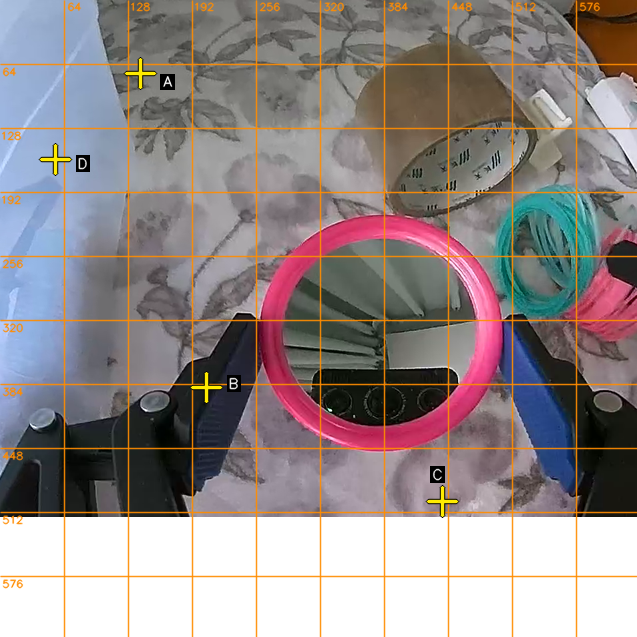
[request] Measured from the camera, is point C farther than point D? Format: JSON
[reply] {"value": true}
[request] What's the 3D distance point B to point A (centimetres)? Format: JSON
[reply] {"value_cm": 28.0}
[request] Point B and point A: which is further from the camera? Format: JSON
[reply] {"value": "point A"}
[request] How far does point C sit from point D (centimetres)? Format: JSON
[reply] {"value_cm": 22.9}
